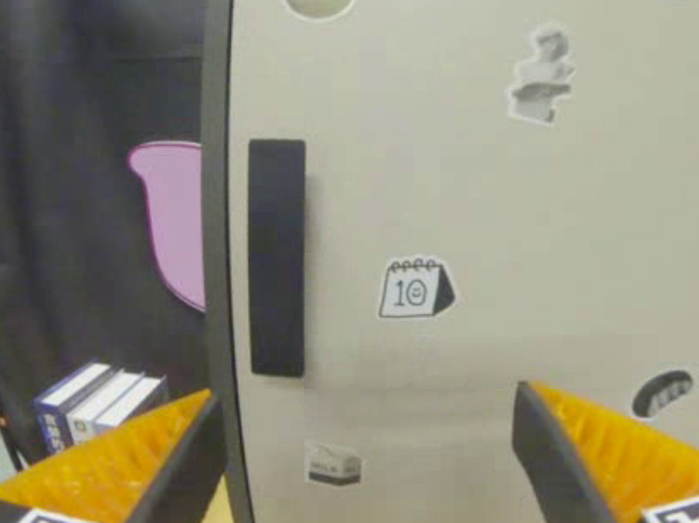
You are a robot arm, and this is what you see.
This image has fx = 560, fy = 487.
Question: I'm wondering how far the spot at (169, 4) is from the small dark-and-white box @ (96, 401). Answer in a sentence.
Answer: The estimated distance from the spot at (169, 4) to the small dark-and-white box @ (96, 401) is 0.626m.

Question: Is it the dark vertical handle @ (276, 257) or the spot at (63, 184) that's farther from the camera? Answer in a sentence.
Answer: Between the dark vertical handle @ (276, 257) and the spot at (63, 184), the one lying at greater depth is the spot at (63, 184).

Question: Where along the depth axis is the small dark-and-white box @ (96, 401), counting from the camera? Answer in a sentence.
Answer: The z-distance from the camera to the small dark-and-white box @ (96, 401) is 0.600m.

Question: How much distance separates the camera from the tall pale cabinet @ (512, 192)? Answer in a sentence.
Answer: The photo places the tall pale cabinet @ (512, 192) at a depth of 0.301m.

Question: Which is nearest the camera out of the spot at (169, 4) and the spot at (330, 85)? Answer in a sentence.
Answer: In this photo, of the spot at (169, 4) and the spot at (330, 85), the one closer to the camera is the spot at (330, 85).

